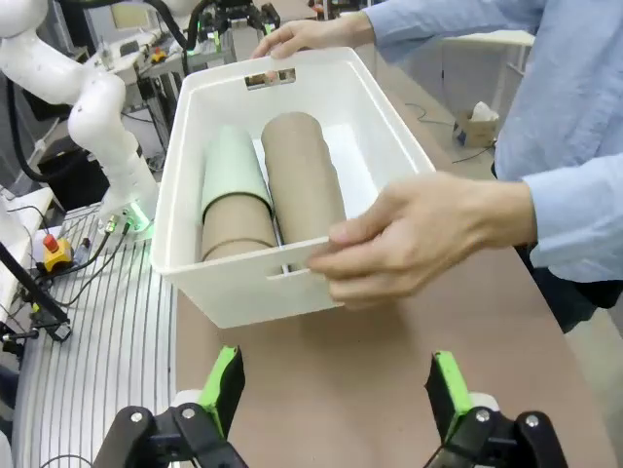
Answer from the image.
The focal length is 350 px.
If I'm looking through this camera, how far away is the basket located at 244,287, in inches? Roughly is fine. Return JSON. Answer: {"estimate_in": 12}
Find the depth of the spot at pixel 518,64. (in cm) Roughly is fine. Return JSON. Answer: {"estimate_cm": 336}
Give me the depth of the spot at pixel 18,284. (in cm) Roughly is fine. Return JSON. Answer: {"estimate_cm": 74}
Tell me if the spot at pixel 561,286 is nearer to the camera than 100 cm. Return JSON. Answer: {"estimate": true}
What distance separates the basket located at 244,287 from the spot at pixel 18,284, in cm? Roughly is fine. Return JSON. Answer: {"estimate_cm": 89}
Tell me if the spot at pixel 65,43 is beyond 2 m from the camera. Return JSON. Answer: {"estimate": true}
